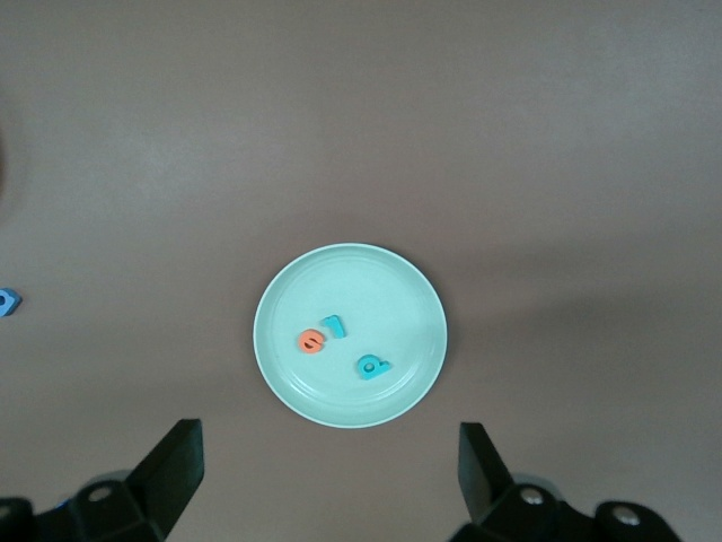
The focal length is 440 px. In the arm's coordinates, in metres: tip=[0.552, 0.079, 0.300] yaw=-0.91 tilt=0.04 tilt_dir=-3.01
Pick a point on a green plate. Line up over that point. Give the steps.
Green plate: pixel (283, 374)
Where the gripper would land: (356, 286)
Error right in the image ≈ -0.081 m
Error up in the image ≈ -0.096 m
Image right, in the arm's axes = (cos(yaw), sin(yaw)) = (cos(-0.91), sin(-0.91)) = (0.614, -0.790)
Image up, in the arm's axes = (-sin(yaw), cos(yaw)) = (0.790, 0.614)
Move = error right * image right + error up * image up = -0.081 * (0.614, -0.790) + (-0.096) * (0.790, 0.614) = (-0.126, 0.005) m
Goal = tip + move = (0.552, 0.079) + (-0.126, 0.005) = (0.426, 0.084) m
Length of the move = sqrt((-0.126)^2 + 0.005^2) = 0.126 m
Lined up to begin with (within 0.02 m)? 0.126 >= 0.02, so no
